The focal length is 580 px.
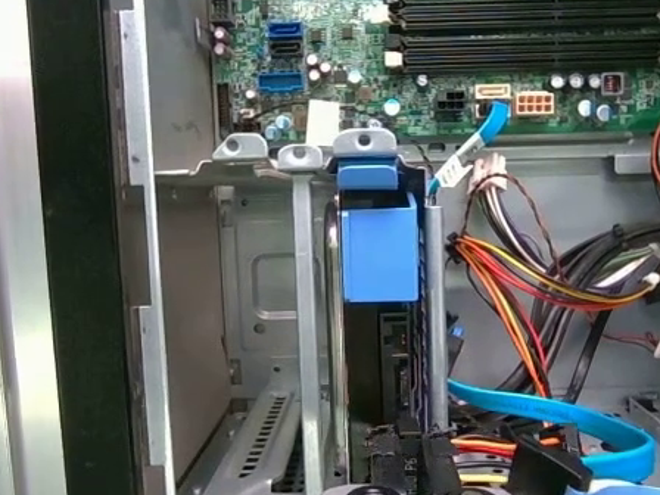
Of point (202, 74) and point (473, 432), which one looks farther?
point (202, 74)

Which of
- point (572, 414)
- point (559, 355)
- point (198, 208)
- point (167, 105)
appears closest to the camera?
point (572, 414)

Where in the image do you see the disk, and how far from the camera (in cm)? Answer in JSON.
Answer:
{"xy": [380, 329], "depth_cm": 17.0}

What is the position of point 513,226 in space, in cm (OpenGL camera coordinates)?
(9.1, 1.1, -28.5)

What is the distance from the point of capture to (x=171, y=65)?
246 millimetres

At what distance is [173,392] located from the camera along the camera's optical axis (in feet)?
0.742

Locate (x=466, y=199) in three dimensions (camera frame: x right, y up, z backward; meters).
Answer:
(0.073, 0.025, -0.307)

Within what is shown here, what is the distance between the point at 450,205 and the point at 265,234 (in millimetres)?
102

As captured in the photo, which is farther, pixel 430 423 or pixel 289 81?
pixel 289 81

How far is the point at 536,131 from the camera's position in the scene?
0.295m

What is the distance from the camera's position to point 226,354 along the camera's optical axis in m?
0.320

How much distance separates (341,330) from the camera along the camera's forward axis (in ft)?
0.563

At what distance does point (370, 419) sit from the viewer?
172mm

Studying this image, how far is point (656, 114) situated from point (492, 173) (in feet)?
0.293

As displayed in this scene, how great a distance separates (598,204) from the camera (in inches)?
12.01

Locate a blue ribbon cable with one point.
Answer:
(557, 420)

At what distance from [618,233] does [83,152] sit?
0.218 meters

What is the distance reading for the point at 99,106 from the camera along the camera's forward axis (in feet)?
0.487

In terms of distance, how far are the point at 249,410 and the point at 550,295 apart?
6.92 inches
